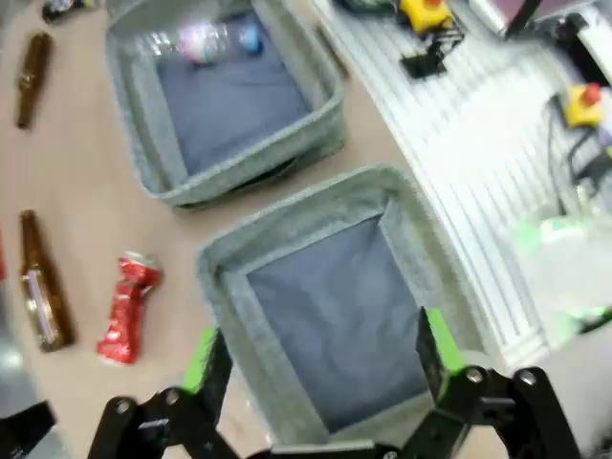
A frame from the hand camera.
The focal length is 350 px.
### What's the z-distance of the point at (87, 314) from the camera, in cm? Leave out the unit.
38.0

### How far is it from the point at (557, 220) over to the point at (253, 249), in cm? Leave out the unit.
50.5

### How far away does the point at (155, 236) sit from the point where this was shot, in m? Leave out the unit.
0.391

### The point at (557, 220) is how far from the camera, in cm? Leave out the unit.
48.8

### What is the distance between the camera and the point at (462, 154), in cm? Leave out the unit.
53.3

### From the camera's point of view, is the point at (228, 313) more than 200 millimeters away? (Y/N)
Y

